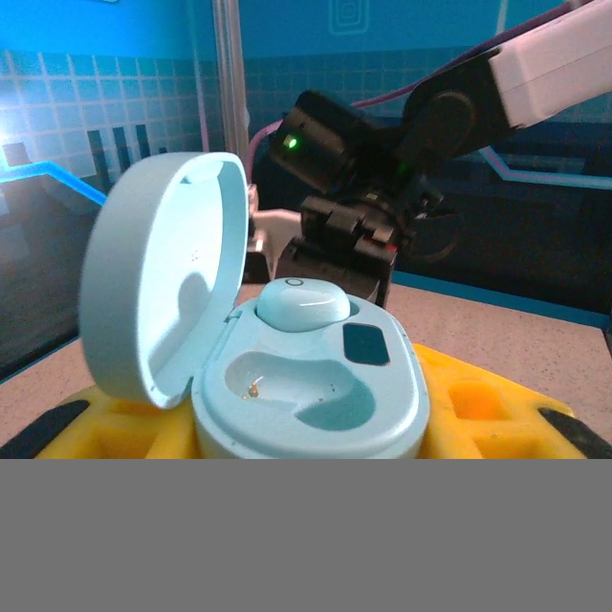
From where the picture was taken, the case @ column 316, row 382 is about 61 mm away.
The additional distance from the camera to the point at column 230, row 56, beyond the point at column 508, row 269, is 101 mm.
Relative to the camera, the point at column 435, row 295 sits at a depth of 654 mm.
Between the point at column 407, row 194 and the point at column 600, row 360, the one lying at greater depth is the point at column 600, row 360.
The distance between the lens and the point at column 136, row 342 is 46 mm.
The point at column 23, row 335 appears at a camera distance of 520 mm.
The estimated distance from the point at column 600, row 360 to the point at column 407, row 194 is 435 mm.
